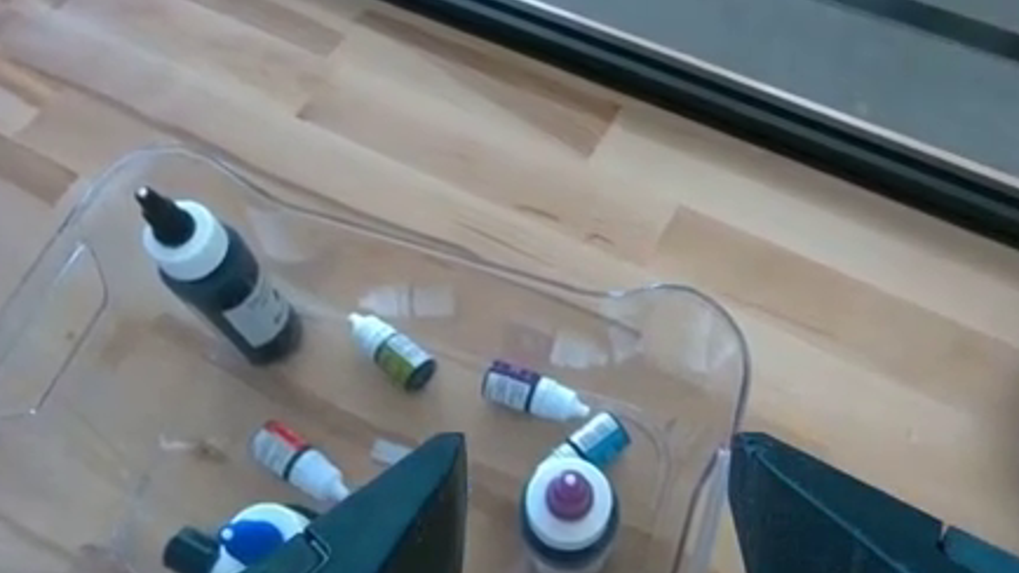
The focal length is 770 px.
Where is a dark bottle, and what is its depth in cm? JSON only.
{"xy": [196, 245], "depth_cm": 28.9}
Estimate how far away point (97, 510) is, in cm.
34.7
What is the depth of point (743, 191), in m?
0.406
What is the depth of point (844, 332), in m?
0.371
